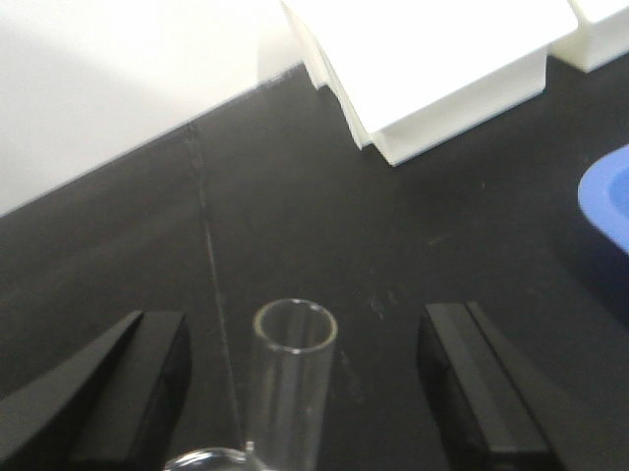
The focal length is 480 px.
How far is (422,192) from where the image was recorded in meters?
0.359

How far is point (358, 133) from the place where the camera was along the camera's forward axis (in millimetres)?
411

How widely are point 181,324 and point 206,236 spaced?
0.332 metres

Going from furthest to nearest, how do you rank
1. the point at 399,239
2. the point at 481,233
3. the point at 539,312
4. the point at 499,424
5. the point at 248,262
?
the point at 248,262 → the point at 399,239 → the point at 481,233 → the point at 539,312 → the point at 499,424

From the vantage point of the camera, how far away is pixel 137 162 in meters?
0.599

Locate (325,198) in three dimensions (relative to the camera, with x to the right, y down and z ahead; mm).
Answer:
(15, -14, 399)

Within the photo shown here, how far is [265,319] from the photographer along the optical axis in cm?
14.3

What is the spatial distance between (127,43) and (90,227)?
0.677 ft

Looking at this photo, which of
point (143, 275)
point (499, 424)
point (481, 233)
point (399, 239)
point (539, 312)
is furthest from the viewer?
point (143, 275)

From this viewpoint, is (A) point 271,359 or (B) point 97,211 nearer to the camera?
(A) point 271,359

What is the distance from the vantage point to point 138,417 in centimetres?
7.7

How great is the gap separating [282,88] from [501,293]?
39.3 centimetres

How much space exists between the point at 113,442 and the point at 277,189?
1.212 ft

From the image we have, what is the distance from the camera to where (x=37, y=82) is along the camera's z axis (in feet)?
1.782

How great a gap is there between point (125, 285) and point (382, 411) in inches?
10.42

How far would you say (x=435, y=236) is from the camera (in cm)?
32.4

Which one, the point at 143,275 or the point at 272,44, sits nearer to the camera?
the point at 143,275

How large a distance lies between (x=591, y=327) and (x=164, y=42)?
0.497 metres

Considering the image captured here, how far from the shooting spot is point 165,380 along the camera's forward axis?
3.51 inches

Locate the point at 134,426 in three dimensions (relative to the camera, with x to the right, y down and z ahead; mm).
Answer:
(-27, 32, 75)

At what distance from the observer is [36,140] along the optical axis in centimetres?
57.9

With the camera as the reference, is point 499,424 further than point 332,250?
No

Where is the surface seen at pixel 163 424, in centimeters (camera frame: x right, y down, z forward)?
(-2.6, 3.7, 8.8)
